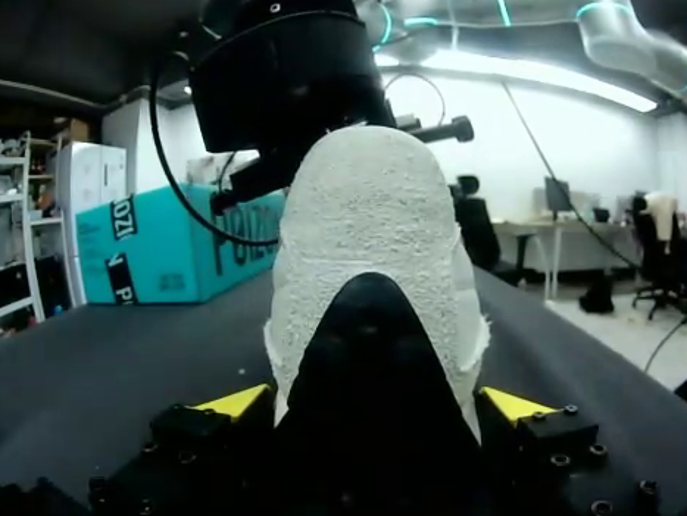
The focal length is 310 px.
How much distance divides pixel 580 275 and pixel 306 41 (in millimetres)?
4151

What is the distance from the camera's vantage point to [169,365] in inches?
7.93

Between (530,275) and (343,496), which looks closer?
(343,496)

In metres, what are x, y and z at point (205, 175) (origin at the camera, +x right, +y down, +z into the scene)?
(-1.679, -1.000, 3.406)

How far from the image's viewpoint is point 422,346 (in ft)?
0.23

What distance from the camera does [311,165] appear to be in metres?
0.09

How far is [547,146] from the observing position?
9.472 feet

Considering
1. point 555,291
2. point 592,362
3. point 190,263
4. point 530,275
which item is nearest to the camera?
point 592,362

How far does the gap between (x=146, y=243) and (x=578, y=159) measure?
13.563 feet

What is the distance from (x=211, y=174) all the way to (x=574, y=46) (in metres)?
4.53

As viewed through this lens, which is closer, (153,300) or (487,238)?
(153,300)

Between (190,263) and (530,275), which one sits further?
(530,275)

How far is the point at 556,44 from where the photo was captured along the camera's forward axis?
7.303 feet

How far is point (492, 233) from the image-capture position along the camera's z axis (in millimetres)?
1993

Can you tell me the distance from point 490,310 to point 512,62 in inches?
134.40

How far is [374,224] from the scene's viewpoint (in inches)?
3.27

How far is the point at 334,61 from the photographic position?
0.09m

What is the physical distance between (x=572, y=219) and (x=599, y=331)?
151.0 centimetres

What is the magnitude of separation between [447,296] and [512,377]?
117 mm

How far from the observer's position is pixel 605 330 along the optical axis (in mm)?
1659

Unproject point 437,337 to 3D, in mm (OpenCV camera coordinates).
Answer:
(24, 21, 76)

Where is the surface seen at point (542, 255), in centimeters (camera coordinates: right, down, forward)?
(204.1, -5.7, 274.8)

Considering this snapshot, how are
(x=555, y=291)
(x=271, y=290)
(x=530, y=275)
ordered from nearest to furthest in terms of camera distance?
1. (x=271, y=290)
2. (x=555, y=291)
3. (x=530, y=275)
